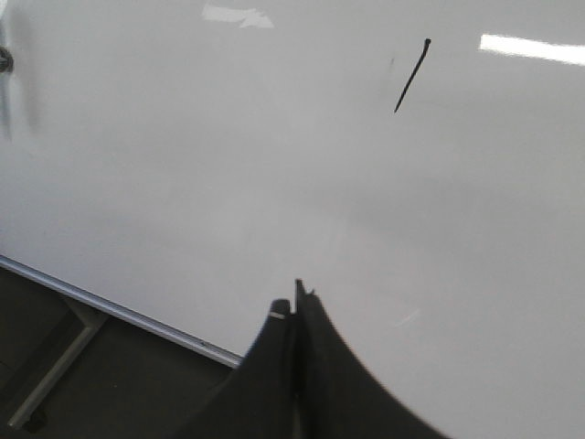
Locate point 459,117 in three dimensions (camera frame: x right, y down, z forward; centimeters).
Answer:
(12.9, -7.0, 34.5)

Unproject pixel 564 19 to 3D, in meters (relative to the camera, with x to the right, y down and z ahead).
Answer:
(0.184, -0.127, 0.303)

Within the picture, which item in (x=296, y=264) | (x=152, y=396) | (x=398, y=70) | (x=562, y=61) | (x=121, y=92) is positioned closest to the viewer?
(x=562, y=61)

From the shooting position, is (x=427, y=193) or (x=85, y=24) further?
(x=85, y=24)

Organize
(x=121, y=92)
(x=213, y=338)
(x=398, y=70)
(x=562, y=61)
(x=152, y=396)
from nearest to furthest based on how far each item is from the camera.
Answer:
(x=562, y=61), (x=398, y=70), (x=121, y=92), (x=213, y=338), (x=152, y=396)

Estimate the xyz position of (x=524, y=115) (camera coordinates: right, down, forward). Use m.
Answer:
(0.169, -0.067, 0.327)

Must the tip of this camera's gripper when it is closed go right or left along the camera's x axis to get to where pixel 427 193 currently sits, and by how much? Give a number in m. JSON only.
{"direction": "right", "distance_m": 0.109}

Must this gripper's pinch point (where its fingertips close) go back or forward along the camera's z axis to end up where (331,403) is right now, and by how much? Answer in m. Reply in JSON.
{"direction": "back", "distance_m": 0.047}

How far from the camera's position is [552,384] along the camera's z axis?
0.367 metres

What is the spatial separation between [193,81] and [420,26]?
213 mm

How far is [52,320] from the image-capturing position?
125.4 centimetres

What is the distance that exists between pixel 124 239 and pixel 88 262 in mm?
75

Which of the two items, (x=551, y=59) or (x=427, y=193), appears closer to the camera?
(x=551, y=59)

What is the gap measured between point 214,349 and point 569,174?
389 millimetres

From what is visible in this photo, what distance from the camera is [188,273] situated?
1.639 ft

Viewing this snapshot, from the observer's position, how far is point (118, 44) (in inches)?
18.00

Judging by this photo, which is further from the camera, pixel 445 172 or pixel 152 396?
pixel 152 396

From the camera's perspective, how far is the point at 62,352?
1236 mm

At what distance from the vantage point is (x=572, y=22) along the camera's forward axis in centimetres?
30.2

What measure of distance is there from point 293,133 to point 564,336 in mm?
273

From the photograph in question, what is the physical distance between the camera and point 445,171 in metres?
0.359

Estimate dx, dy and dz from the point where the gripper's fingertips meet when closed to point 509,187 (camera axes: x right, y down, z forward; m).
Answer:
(0.163, -0.048, 0.227)

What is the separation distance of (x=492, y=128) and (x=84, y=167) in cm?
42.9

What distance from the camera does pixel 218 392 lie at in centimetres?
7.5

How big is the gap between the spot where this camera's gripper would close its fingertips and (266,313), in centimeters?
36.3

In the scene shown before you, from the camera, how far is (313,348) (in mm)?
86

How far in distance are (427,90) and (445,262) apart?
0.465 feet
